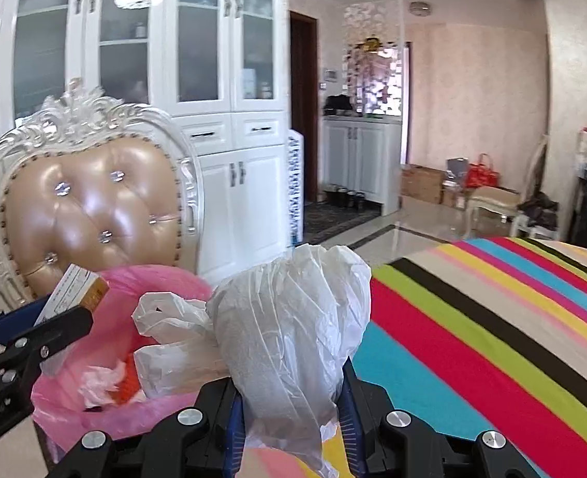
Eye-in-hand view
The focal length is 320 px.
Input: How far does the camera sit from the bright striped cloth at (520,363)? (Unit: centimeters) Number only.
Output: 25.9
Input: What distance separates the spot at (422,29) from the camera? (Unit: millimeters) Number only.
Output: 3335
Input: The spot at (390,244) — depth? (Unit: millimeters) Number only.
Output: 2532
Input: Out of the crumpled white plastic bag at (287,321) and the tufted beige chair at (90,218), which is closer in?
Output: crumpled white plastic bag
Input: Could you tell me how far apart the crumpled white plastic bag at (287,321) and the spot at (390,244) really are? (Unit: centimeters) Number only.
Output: 255.9
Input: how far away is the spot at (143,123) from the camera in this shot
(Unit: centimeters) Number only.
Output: 66.0
